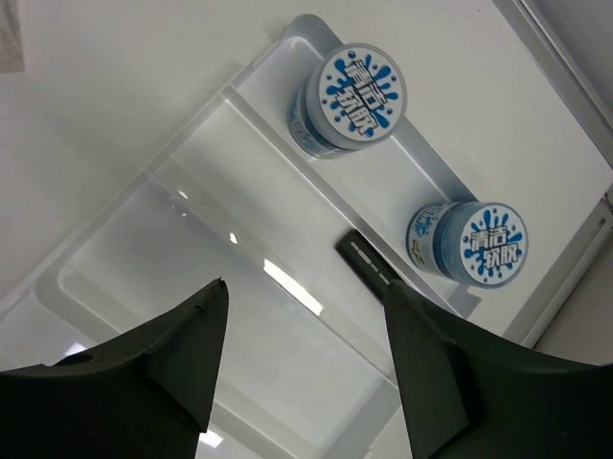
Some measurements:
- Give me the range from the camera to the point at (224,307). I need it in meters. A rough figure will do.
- 0.14 m
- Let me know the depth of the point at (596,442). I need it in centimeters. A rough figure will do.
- 5 cm
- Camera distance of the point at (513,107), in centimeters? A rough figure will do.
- 35 cm
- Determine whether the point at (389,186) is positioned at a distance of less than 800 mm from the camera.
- Yes
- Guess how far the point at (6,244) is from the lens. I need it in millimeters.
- 248 mm
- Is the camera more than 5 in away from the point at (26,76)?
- Yes
